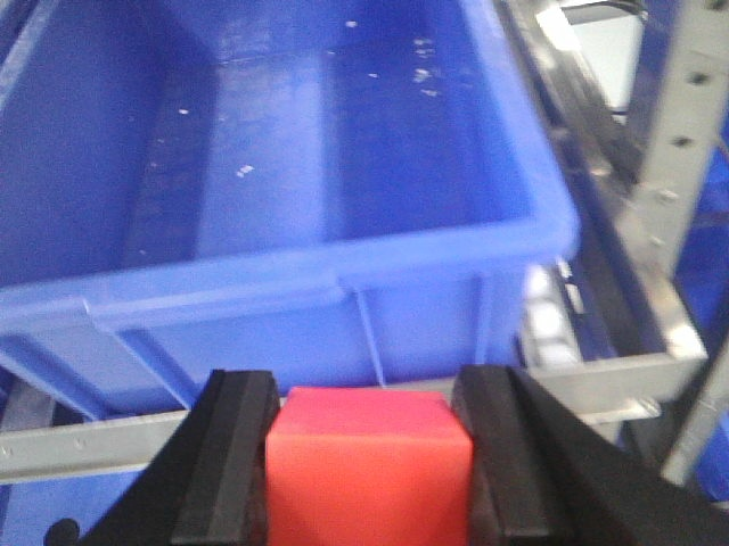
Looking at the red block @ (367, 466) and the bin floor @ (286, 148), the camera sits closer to the red block.
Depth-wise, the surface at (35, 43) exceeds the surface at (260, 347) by 8 cm.
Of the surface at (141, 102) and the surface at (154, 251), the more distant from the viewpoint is the surface at (141, 102).
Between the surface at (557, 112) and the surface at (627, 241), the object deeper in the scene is the surface at (557, 112).
